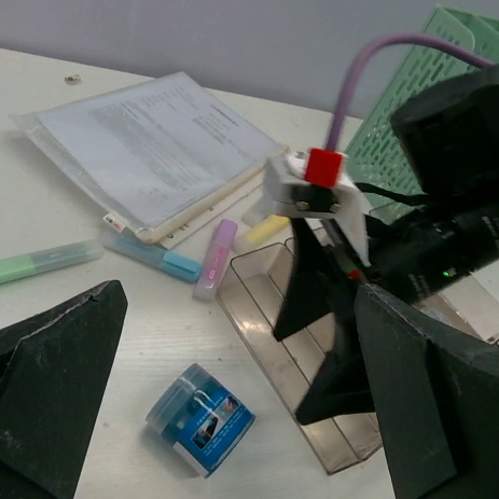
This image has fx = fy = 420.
How far should the jaws open to grab the jar at pixel (199, 418)? Tell me briefly. -> I'd estimate 7.0 centimetres.
Camera-to-jar at pixel (199, 418) range? Tell me briefly. -> Close to 33.4 centimetres.
